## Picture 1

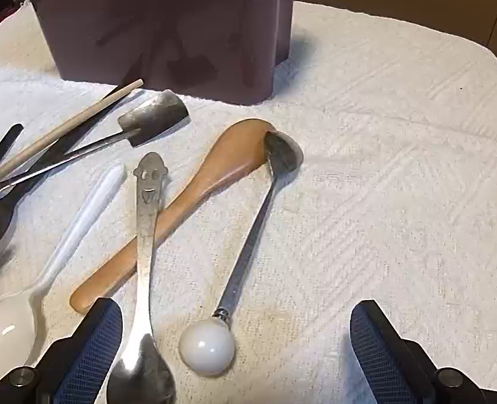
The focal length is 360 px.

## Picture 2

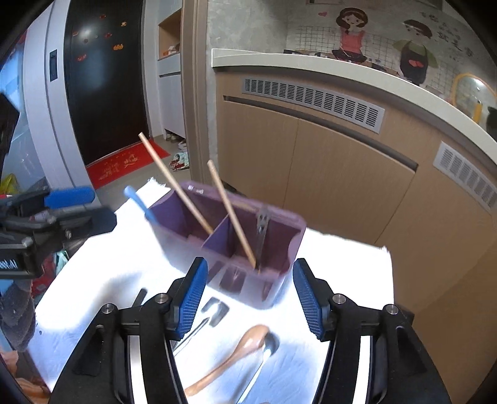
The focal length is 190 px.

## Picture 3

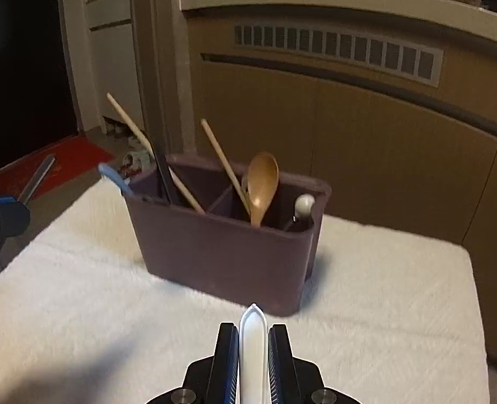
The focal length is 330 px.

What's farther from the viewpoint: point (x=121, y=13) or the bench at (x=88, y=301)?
point (x=121, y=13)
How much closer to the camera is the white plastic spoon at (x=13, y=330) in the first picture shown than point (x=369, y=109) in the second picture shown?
11.3 inches
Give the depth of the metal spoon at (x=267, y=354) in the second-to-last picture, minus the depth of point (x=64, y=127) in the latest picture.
-76.9 inches
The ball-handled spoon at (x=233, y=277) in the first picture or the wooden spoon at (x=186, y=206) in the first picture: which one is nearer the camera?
the ball-handled spoon
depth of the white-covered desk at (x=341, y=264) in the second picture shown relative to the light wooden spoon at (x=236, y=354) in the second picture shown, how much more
about 4.2 inches
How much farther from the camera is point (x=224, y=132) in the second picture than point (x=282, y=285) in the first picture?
32.2 inches
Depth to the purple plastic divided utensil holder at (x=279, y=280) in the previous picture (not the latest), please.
about 6.7 inches
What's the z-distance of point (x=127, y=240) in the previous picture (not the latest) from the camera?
about 12.3 inches
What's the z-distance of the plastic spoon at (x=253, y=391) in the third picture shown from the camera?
about 4.4 inches
